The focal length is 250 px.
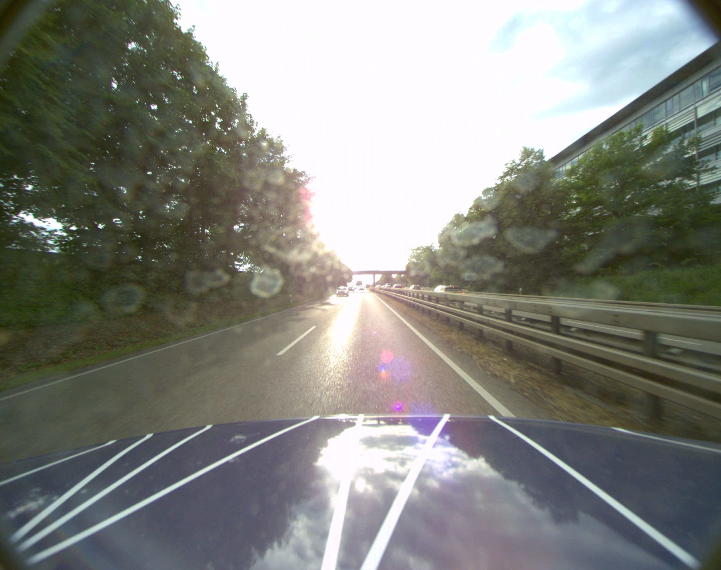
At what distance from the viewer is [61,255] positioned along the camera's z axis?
1076 centimetres

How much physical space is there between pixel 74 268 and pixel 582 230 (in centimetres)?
3307

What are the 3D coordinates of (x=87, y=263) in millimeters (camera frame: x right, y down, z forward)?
(-11613, -1042, 10721)

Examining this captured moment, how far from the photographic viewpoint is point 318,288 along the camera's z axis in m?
58.3

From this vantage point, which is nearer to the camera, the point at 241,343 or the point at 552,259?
the point at 241,343

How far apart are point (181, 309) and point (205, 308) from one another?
2.02 metres

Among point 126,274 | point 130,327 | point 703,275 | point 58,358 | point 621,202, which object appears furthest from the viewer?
point 621,202

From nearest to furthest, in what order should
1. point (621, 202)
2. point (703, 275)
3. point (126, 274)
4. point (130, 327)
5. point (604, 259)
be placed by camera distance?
point (130, 327) < point (126, 274) < point (703, 275) < point (621, 202) < point (604, 259)

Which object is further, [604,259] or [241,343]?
[604,259]

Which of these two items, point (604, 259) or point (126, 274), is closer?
point (126, 274)

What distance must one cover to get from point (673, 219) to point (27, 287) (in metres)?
35.8

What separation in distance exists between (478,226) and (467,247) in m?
4.15

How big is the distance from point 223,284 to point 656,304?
26405 millimetres

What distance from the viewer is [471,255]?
3610 centimetres

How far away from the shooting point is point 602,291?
17.6 m

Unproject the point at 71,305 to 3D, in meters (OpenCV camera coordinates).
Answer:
(-10.55, 0.64, 9.21)

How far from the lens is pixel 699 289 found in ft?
41.3

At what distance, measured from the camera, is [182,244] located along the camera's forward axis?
1513 centimetres

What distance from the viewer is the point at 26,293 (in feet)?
26.0

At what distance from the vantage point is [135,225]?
11.8 metres

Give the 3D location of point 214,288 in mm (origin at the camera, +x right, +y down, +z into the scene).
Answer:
(-10405, 74, 17870)

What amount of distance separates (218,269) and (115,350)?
9.52 meters

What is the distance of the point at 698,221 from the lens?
761 inches
